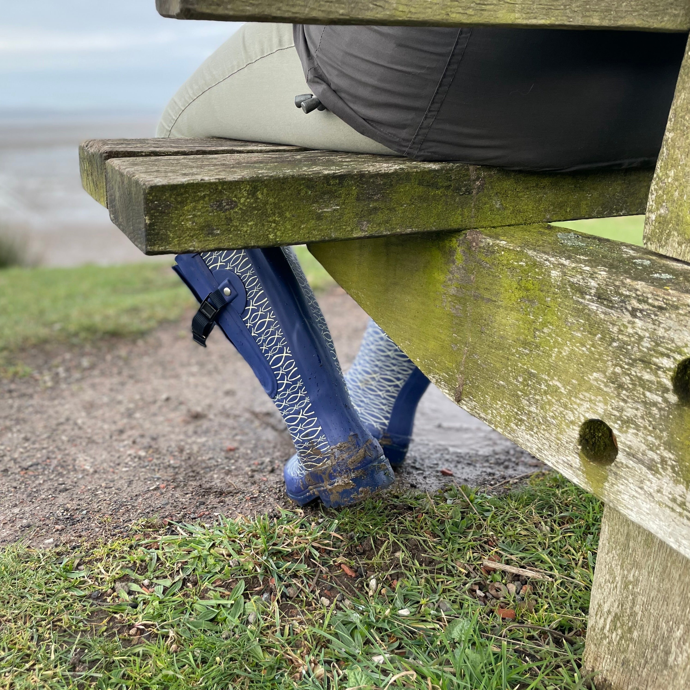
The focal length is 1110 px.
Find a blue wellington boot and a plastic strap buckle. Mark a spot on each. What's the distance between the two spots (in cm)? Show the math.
Blue wellington boot: pixel (289, 368), depth ~ 131.3 cm
Plastic strap buckle: pixel (207, 317), depth ~ 131.8 cm
Gap in the image plane ~ 11.5 cm
Depth gap = 131.8 - 131.3 = 0.5 cm
Distance = sqrt(gap in the image plane**2 + depth gap**2) = sqrt(11.5**2 + 0.5**2) = 11.5 cm
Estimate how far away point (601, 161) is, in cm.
111.9
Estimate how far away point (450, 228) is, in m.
1.080
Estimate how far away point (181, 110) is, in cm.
136.7
